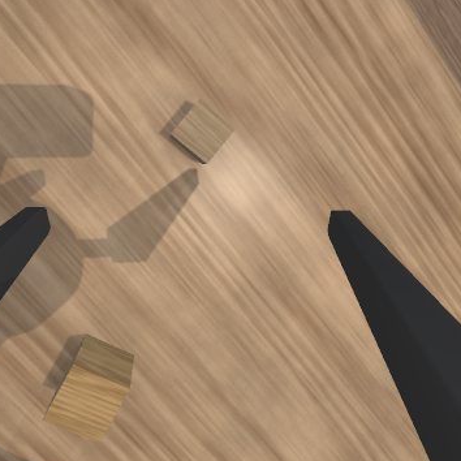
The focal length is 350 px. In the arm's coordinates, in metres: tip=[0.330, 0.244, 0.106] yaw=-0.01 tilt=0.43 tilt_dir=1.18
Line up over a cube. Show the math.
Cube: at (91, 390)
Spot straight below the gripper: (173, 188)
Gap right in the image: about -0.050 m
Gap up in the image: about -0.118 m
Image right, in the arm's axes = (cos(yaw), sin(yaw)) = (cos(-0.01), sin(-0.01)) = (1.000, -0.010)
Image up, in the arm's axes = (-sin(yaw), cos(yaw)) = (0.010, 1.000)
Move = gap right * image right + gap up * image up = -0.050 * (1.000, -0.010) + (-0.118) * (0.010, 1.000) = (-0.051, -0.117) m
New position = tip + move = (0.330, 0.244) + (-0.051, -0.117) = (0.279, 0.127) m
Distance to move = sqrt((-0.051)^2 + (-0.117)^2) = 0.128 m
Lined up already (within 0.02 m)? 0.128 >= 0.02, so no
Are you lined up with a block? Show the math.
Block: at (202, 132)
Spot straight below the gripper: (173, 188)
Gap right in the image: about 0.017 m
Gap up in the image: about 0.037 m
Image right, in the arm's axes = (cos(yaw), sin(yaw)) = (cos(-0.01), sin(-0.01)) = (1.000, -0.010)
Image up, in the arm's axes = (-sin(yaw), cos(yaw)) = (0.010, 1.000)
Move = gap right * image right + gap up * image up = 0.017 * (1.000, -0.010) + 0.037 * (0.010, 1.000) = (0.017, 0.037) m
New position = tip + move = (0.330, 0.244) + (0.017, 0.037) = (0.347, 0.281) m
Distance to move = sqrt(0.017^2 + 0.037^2) = 0.041 m
Lined up (within 0.02 m)? 0.041 >= 0.02, so no
